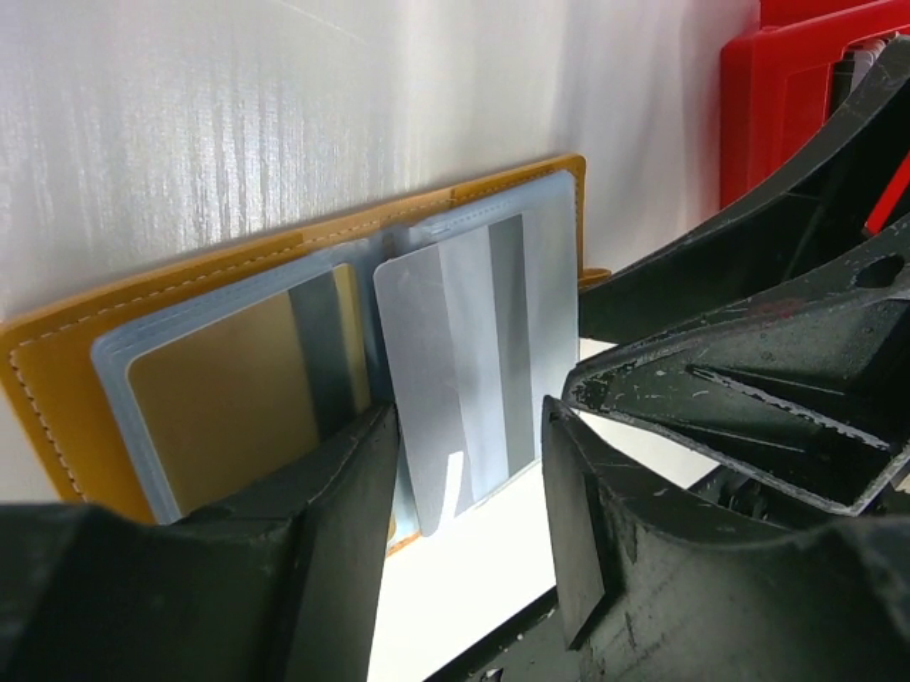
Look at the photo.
[request] How far is the card holder seen at (49, 377) from my fingertips (centimetres)?
[reply] Roughly 9.1 centimetres.
